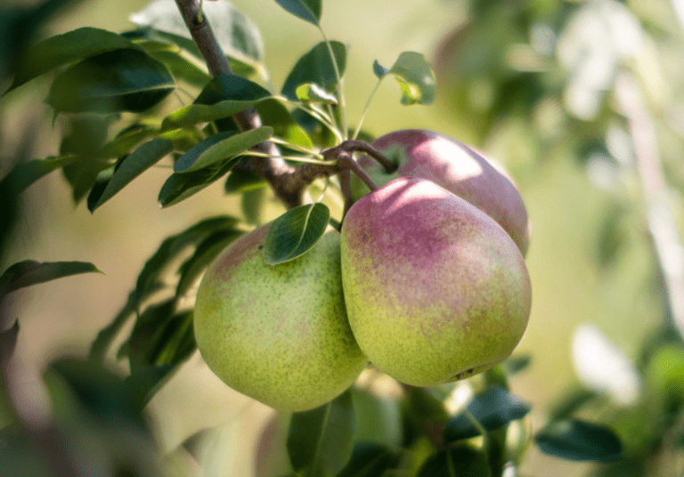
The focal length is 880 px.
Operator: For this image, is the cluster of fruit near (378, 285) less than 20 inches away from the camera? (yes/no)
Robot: yes
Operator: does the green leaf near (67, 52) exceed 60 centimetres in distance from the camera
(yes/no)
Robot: no
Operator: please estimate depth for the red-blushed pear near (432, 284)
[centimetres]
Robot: about 31.3 centimetres
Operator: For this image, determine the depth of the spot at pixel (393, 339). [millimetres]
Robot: about 319 millimetres
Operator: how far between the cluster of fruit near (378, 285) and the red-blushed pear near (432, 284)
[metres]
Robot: about 0.021 metres
